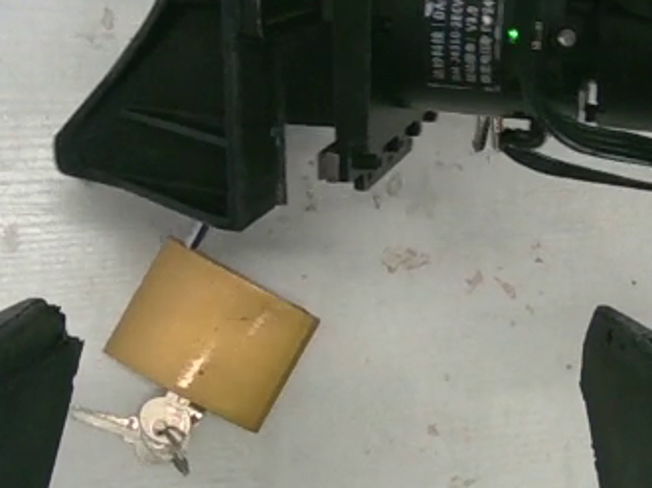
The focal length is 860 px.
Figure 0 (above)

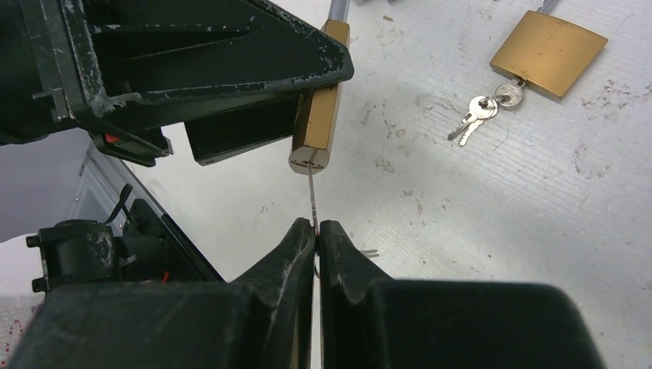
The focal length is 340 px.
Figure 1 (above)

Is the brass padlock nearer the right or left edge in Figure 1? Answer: right
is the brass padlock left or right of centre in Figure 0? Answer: left
